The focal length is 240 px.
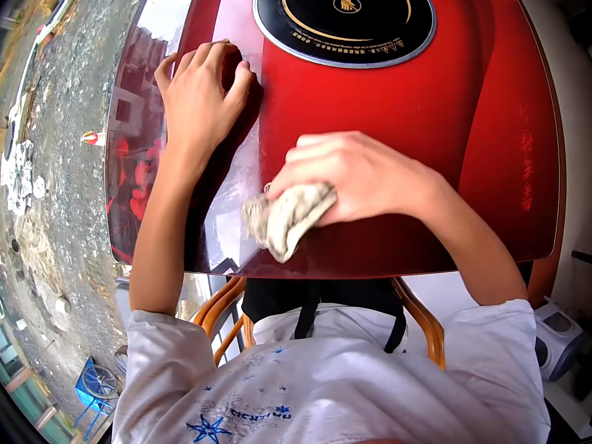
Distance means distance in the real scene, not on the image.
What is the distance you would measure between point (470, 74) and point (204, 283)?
1022mm

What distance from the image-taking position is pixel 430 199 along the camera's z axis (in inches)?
8.12

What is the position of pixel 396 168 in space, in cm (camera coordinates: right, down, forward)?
(9.0, -4.8, 20.3)

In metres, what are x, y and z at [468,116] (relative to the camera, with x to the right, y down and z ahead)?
(0.230, -0.143, 0.244)

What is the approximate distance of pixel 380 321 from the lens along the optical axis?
1.541 ft

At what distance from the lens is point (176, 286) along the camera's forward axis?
11.67 inches

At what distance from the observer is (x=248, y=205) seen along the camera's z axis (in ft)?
0.830

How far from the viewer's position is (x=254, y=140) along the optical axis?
279 millimetres

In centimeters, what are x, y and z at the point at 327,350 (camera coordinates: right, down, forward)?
(4.5, 19.8, 33.3)

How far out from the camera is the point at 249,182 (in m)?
0.285

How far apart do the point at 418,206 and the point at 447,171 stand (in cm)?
10.4

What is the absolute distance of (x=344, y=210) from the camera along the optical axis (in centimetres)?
22.9

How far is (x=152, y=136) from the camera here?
11.29 inches

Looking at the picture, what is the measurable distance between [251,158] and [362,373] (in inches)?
12.25

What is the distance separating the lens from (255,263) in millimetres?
526
